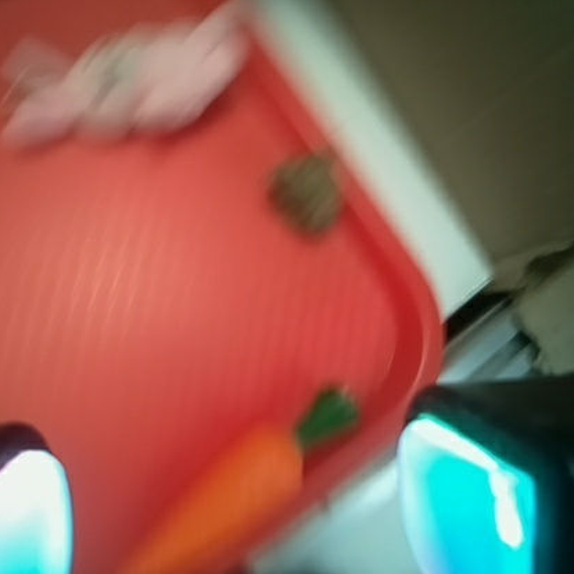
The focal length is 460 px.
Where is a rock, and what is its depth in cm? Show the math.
Location: (305, 194)
Endpoints: (297, 157), (313, 234)
Span in pixels = √((313 − 297)² + (234 − 157)²) = 79 px
Actual span ≈ 3.9 cm
Depth = focal length × actual span ÷ span in pixels = 460 × 3.9 ÷ 79 = 22.7 cm
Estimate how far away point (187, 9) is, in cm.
23.1
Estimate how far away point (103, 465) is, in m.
0.20
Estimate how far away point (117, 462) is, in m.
0.20
